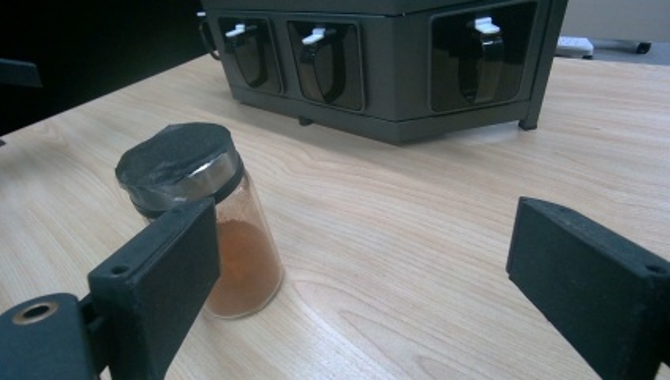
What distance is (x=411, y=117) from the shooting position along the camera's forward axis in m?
0.310

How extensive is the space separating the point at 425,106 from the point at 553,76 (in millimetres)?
248

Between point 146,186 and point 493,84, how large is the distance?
0.256 meters

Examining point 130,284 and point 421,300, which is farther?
point 421,300

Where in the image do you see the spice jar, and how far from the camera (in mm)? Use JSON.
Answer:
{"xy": [247, 260], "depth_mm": 188}

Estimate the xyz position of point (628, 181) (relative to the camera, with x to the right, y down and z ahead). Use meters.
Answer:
(0.230, -0.007, 0.267)

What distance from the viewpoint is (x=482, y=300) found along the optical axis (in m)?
0.198

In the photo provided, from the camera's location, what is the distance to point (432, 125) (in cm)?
31.7

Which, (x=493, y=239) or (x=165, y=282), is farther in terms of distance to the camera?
(x=493, y=239)

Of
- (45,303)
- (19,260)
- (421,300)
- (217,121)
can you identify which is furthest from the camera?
(217,121)

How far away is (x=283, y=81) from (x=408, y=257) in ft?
0.814

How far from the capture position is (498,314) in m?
0.191

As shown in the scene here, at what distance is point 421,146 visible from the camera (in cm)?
33.3

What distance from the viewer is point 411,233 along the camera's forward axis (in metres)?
0.244

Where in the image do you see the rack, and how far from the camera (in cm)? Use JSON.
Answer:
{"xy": [380, 64], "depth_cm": 28.6}

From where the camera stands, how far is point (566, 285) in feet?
0.254

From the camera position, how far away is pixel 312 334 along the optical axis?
0.195 meters

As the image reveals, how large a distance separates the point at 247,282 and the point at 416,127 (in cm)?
20.6

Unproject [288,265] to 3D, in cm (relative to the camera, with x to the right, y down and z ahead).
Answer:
(-3.2, 5.2, 23.8)
